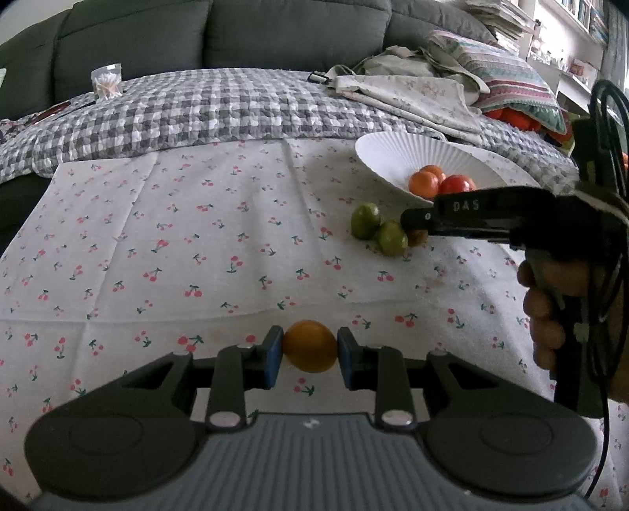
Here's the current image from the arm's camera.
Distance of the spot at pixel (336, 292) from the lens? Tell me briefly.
Close to 22.1 centimeters.
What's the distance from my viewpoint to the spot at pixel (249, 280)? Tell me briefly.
I'd estimate 22.3 centimeters.
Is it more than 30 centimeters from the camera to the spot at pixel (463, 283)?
Nope
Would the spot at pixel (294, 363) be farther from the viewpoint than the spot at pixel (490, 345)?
Nope
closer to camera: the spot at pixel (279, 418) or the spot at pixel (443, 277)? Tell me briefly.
The spot at pixel (279, 418) is closest.
